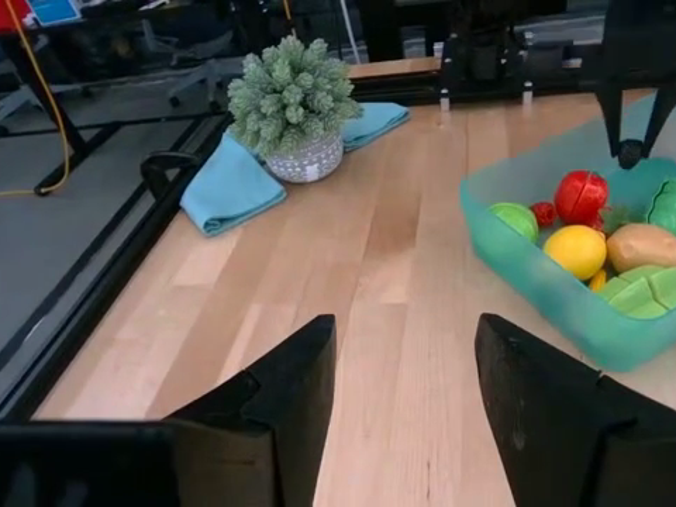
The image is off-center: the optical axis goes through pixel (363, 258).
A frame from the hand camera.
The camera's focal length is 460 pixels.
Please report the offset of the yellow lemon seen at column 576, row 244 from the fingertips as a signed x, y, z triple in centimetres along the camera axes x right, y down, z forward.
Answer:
(15.0, -3.0, 23.1)
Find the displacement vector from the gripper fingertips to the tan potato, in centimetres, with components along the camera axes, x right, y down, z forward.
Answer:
(19.7, -2.9, 22.6)
